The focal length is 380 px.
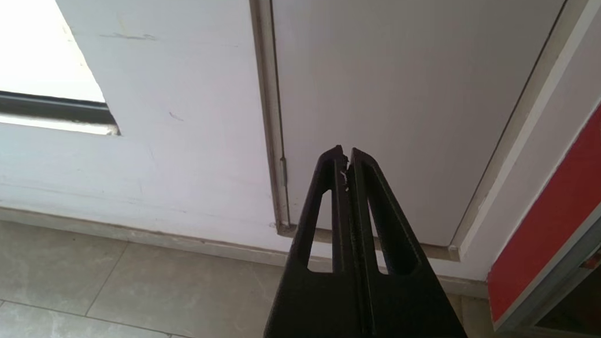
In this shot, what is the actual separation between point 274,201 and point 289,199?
53 mm

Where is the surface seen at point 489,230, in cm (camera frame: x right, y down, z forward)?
(50.8, 16.5, 99.2)

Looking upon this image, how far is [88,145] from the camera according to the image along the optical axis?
108.4 cm

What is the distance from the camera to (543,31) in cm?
65.4

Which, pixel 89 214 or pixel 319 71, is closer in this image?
pixel 319 71

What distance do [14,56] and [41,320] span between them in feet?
2.643

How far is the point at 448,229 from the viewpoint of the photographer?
1.078 metres

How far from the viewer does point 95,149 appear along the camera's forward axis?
1094 millimetres

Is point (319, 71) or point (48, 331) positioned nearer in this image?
point (319, 71)

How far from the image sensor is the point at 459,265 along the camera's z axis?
1135mm

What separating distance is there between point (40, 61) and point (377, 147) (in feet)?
2.902

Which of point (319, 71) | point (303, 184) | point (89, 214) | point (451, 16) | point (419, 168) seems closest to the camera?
point (451, 16)

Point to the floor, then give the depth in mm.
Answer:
[58, 299], 1263 mm

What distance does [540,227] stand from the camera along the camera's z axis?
832mm

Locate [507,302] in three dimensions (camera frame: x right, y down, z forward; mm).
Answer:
(535, 344, 948)

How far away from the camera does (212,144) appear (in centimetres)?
97.7

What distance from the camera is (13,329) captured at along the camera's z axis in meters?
1.203

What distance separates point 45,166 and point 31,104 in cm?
20.8
